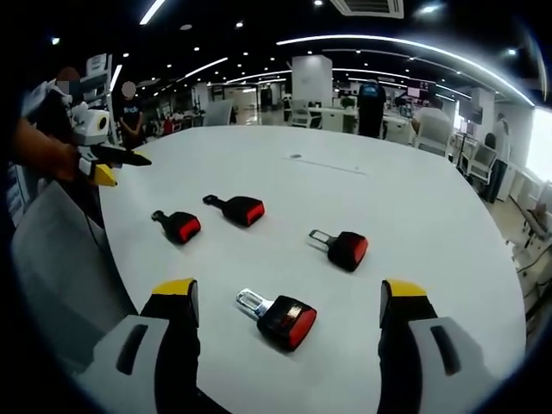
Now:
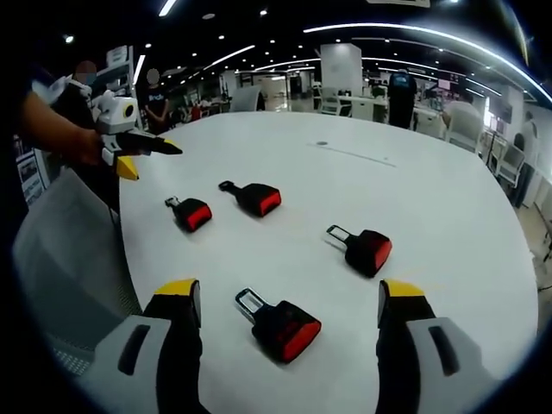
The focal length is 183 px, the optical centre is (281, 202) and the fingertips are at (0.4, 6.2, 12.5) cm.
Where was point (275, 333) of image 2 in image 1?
[278, 324]
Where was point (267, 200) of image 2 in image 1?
[253, 211]
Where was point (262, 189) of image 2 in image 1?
[247, 201]
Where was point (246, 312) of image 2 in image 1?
[247, 310]
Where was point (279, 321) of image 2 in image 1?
[280, 313]
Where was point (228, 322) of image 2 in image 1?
[231, 321]
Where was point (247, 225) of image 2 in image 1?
[234, 235]
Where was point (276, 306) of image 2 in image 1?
[274, 301]
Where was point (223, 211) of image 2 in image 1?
[211, 223]
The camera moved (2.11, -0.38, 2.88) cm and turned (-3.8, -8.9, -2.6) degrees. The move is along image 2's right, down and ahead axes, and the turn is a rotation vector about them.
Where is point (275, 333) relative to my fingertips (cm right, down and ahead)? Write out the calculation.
Same point in image 1: (278, 324)
Lens distortion: large, but it mostly cancels out here
Without the rotation = (278, 324) rotated by (3.8, 8.9, 2.6) degrees = (301, 308)
Shift in x = 301 - 275 = 26 px
Pixels from centre = 301 - 281 = 20 px
Depth = (focal length × move right - pixels from centre × move ahead) / shift = (183 × 2.11 - 20 × 2.88) / 26 = (386.13 - 57.6) / 26 = 328.53 / 26 = 12.6 cm
Right of the camera ≈ -0.5 cm
Down from the camera ≈ 11.1 cm
Offset = (right, down, depth) - fingertips = (-0.5, 11.1, 12.6) - (0.4, 6.2, 12.5) = (-0.9, 4.9, 0.1) cm
Between the fingers? no
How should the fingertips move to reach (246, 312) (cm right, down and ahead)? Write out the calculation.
Same point in image 1: (247, 310)
Lens distortion: large, but it mostly cancels out here
Without the rotation = (247, 310) rotated by (3.8, 8.9, 2.6) degrees = (272, 292)
Shift in x = 272 - 246 = 26 px
Pixels from centre = 272 - 281 = -9 px
Depth = (focal length × move right - pixels from centre × move ahead) / shift = (183 × 2.11 - (-9) × 2.88) / 26 = (386.13 - (-25.92)) / 26 = 412.05 / 26 = 15.8 cm
Right of the camera ≈ -3.5 cm
Down from the camera ≈ 11.1 cm
Offset = (right, down, depth) - fingertips = (-3.5, 11.1, 15.8) - (0.4, 6.2, 12.5) = (-3.9, 4.9, 3.3) cm
Between the fingers? no
